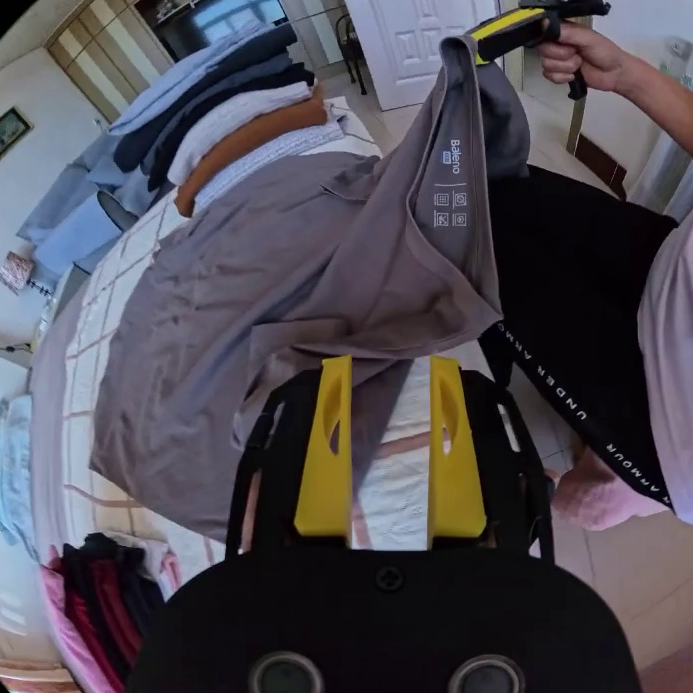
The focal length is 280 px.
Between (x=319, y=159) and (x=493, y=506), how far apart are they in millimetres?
555

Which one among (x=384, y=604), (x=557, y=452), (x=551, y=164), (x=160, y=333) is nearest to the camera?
(x=384, y=604)

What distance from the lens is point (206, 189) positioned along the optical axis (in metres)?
0.517

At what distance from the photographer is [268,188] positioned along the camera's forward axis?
0.448 meters

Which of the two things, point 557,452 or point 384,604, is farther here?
point 557,452

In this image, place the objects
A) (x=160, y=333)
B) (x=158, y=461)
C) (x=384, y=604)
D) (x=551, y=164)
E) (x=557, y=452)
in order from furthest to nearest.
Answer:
(x=551, y=164)
(x=557, y=452)
(x=160, y=333)
(x=158, y=461)
(x=384, y=604)

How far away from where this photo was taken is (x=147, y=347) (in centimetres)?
45.9

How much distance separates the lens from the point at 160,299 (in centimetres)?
48.9

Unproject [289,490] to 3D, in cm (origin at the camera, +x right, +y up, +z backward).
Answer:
(-1.6, -3.8, -6.9)

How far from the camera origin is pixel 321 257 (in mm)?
334

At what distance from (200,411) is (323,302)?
220 mm

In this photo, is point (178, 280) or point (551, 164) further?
point (551, 164)

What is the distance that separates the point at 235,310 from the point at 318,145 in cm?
37.9

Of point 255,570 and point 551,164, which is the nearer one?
point 255,570

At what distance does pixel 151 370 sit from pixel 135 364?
0.075 m

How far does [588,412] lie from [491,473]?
332 mm

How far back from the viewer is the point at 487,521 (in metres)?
0.056

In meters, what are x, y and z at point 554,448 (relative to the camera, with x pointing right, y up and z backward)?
(0.633, -0.308, -0.672)

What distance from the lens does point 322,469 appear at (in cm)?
7.4

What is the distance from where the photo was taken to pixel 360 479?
0.238 metres

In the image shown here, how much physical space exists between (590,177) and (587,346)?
1.462 meters

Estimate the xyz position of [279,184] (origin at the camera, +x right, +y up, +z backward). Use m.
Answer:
(-0.122, 0.283, -0.445)

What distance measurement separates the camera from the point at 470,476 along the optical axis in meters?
0.067
